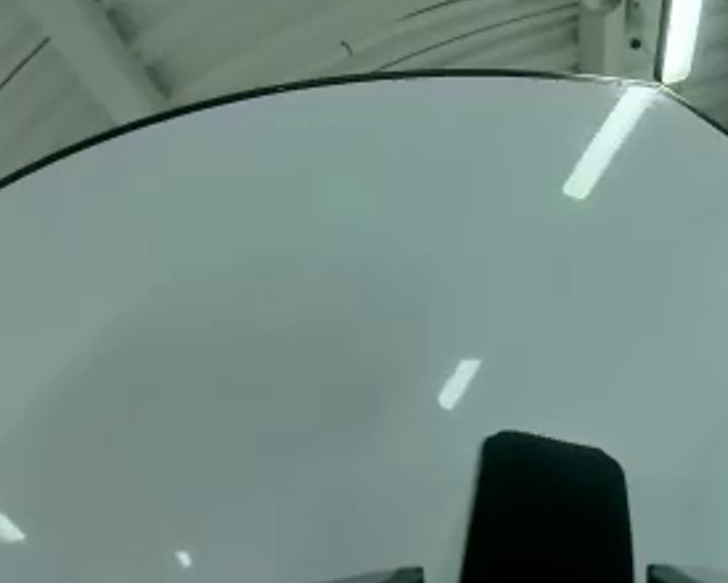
If you measured straight from the spot at [345, 425] to the spot at [427, 51] with a ruler, what would you get?
=> 1508 millimetres
what depth is the spot at [517, 324] at
=> 179 millimetres
Depth-wise, which is further back, the spot at [607, 102] or the spot at [427, 51]?
=> The spot at [427, 51]
Between the spot at [345, 425] and the spot at [660, 274], which is nearer the lens?
=> The spot at [345, 425]
Where along the depth axis is the spot at [467, 229], counting from the camera?
=> 229 millimetres
Give the depth of the spot at [297, 221] relative to the camera.
=> 241 millimetres
Please determine how far apart the spot at [660, 274] and the spot at [467, 229] are.
=> 121 millimetres
